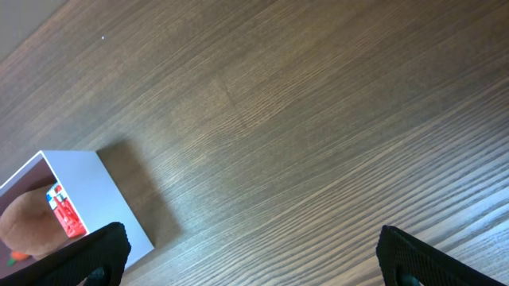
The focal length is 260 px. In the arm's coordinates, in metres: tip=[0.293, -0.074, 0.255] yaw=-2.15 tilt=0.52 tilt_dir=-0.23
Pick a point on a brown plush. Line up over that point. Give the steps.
Brown plush: pixel (33, 233)
Going straight down, the gripper lands at: (289, 178)
Gap right in the picture: about -0.352 m
Gap up in the picture: about -0.080 m
Picture right, in the arm's axes = (cos(yaw), sin(yaw)) = (cos(-2.15), sin(-2.15)) = (-0.547, -0.837)
Picture up, in the arm's axes = (-sin(yaw), cos(yaw)) = (0.837, -0.547)
Move = gap right * picture right + gap up * picture up = -0.352 * (-0.547, -0.837) + (-0.080) * (0.837, -0.547) = (0.126, 0.338) m
Goal = tip + move = (0.293, -0.074) + (0.126, 0.338) = (0.419, 0.264) m
Length of the move = sqrt(0.126^2 + 0.338^2) = 0.361 m
Lined up already (within 0.02 m)? 0.361 >= 0.02, so no
